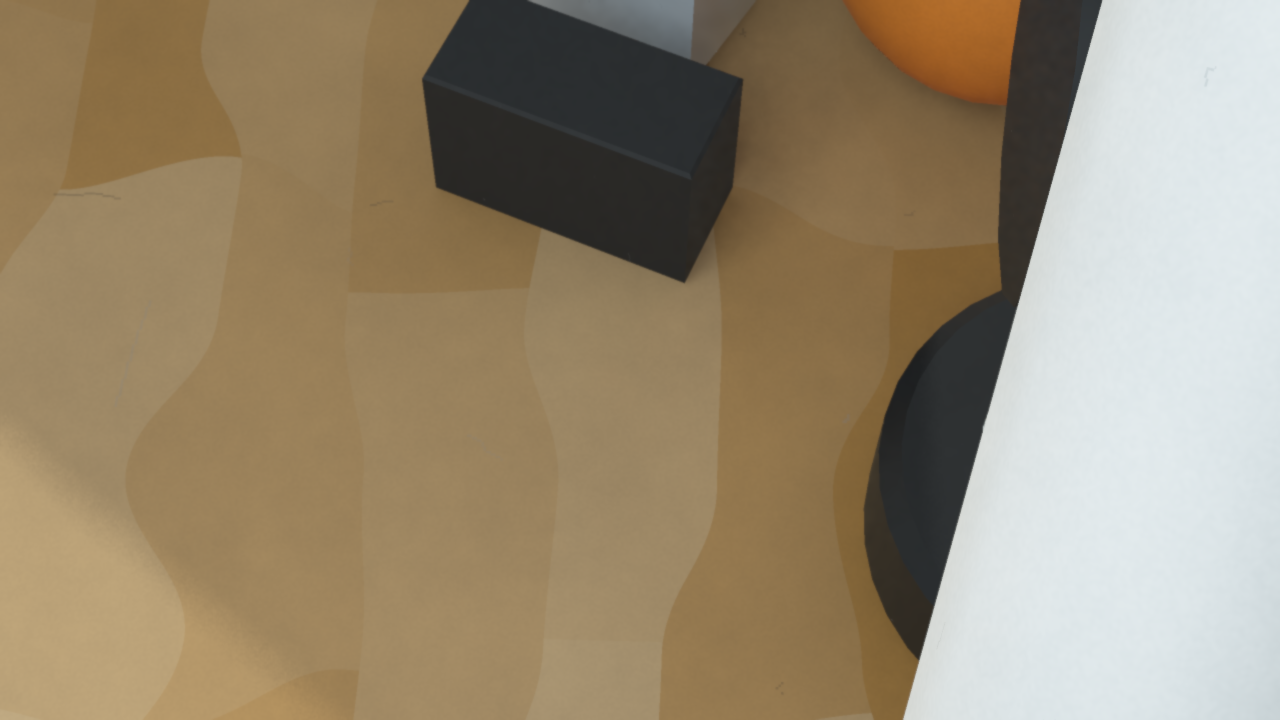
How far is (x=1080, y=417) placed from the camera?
0.671 ft

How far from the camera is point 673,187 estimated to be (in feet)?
1.413

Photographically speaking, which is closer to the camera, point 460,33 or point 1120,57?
point 1120,57

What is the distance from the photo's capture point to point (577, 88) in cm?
43.5

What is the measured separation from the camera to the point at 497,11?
444mm

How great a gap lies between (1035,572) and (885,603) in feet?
0.703

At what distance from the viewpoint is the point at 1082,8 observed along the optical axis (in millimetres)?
262

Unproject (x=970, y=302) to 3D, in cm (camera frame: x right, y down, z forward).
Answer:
(7.3, -1.3, 46.2)

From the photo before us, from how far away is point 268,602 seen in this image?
42.6 cm

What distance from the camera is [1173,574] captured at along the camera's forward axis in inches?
7.81

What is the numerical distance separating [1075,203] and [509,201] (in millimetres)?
266

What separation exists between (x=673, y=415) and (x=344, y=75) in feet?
0.383

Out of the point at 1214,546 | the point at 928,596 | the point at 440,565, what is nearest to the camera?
the point at 1214,546

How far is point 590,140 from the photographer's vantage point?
429 mm

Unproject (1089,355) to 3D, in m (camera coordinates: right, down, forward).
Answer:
(0.044, 0.000, 0.204)

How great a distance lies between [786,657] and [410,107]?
15.7cm

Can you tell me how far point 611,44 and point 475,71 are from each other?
0.029 metres

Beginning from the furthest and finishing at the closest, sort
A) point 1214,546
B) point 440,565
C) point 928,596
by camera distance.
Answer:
point 440,565, point 928,596, point 1214,546

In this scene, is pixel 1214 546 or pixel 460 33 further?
pixel 460 33

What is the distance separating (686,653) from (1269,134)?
24.9 cm

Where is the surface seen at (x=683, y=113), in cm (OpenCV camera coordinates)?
(0.9, -5.1, 43.2)

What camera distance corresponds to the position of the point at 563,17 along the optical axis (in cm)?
44.4
